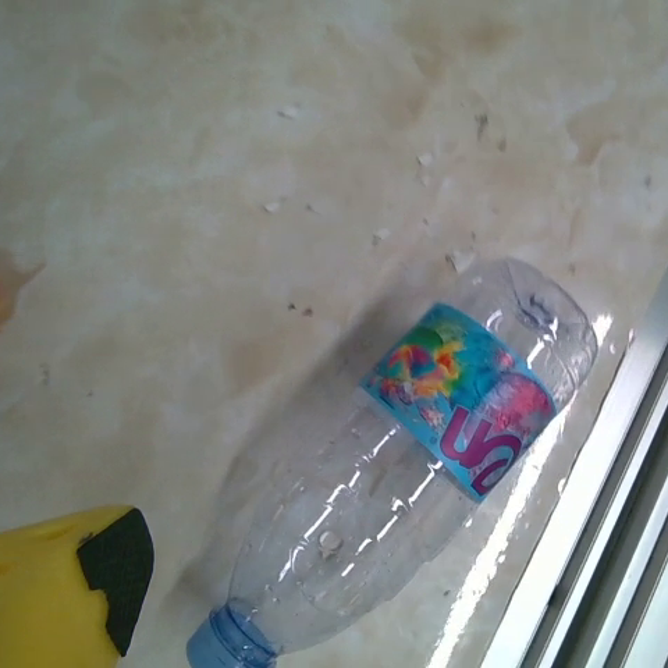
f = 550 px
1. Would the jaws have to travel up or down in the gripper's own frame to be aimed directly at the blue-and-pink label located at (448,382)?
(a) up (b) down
(b)
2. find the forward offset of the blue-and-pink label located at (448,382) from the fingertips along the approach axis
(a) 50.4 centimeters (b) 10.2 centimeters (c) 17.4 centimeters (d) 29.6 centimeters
(b)
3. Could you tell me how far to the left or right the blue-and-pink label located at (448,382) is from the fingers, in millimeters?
right 10 millimeters
